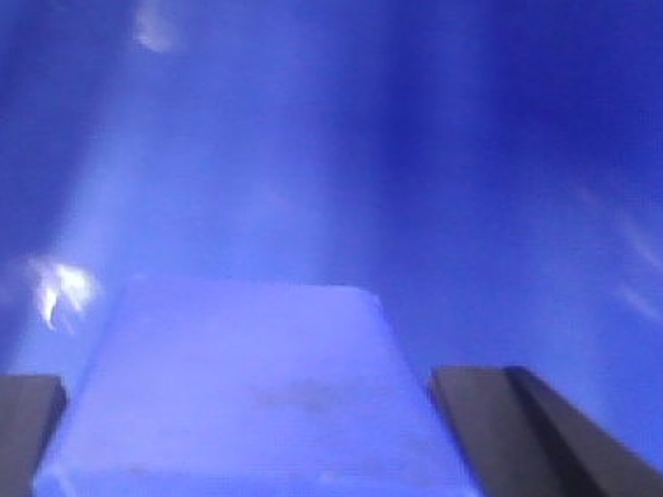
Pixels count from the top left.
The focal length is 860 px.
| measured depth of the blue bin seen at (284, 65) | 49 cm |
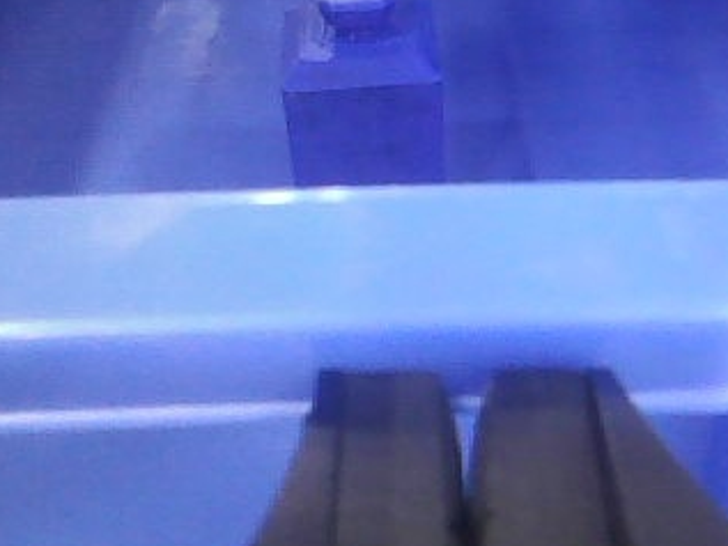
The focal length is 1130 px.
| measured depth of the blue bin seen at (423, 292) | 12 cm |
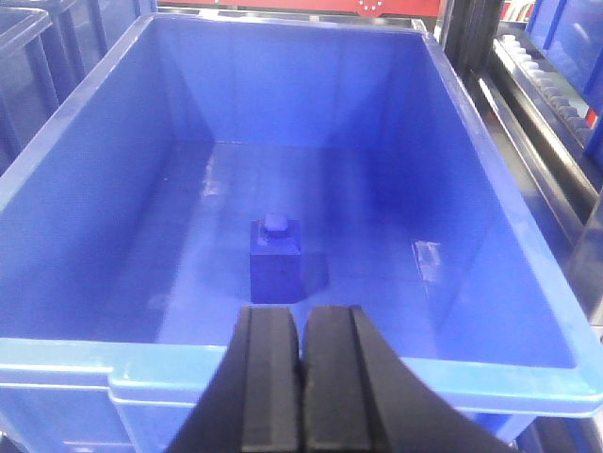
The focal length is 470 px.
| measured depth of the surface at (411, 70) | 59 cm |
